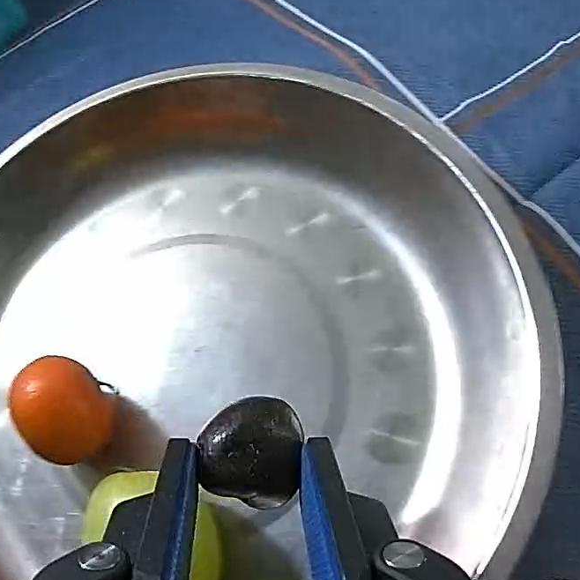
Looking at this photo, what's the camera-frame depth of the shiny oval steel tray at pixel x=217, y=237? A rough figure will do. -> Around 8 inches.
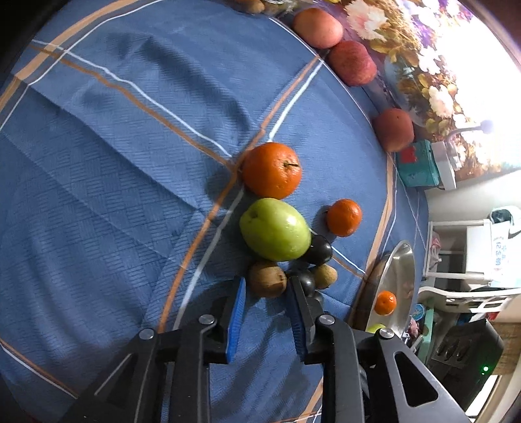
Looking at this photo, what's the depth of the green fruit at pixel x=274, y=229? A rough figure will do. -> Around 4 inches.
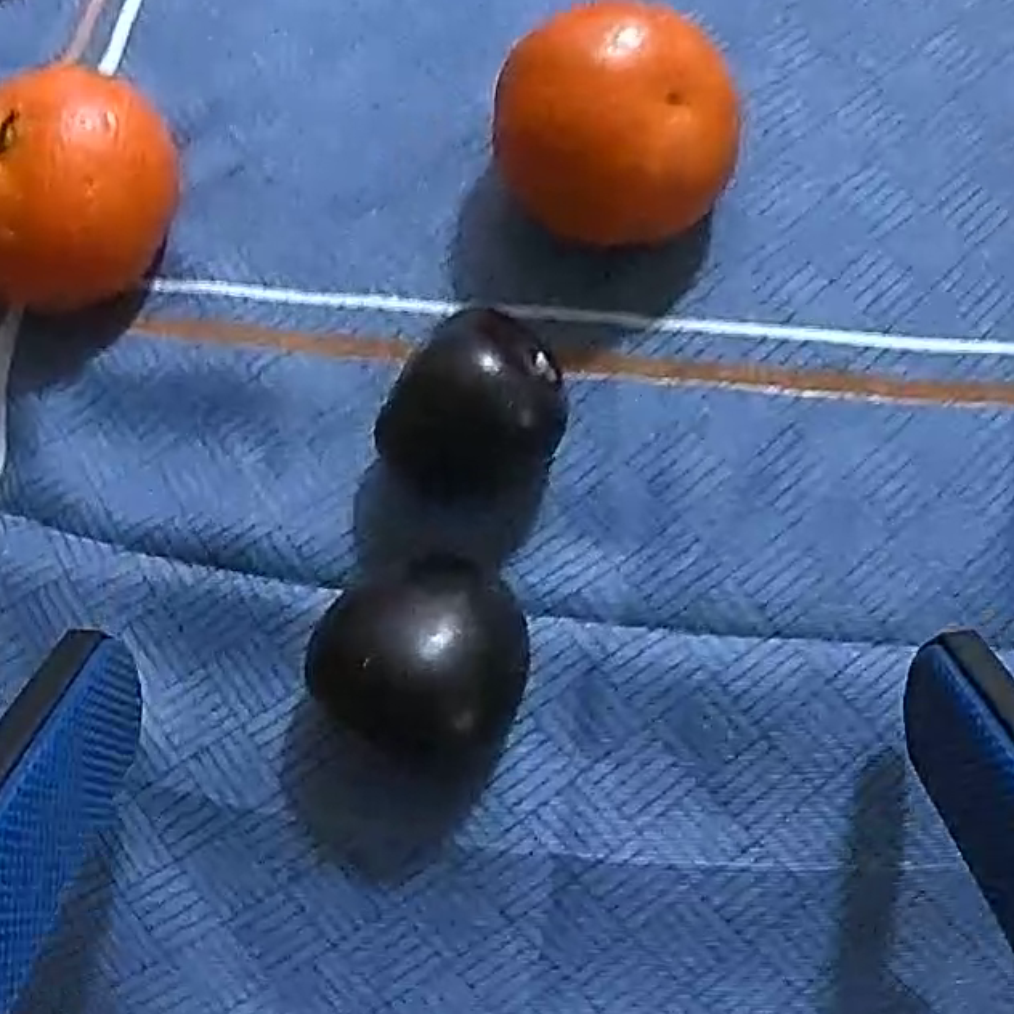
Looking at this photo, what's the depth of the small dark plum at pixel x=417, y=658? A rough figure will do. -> Around 5 inches.
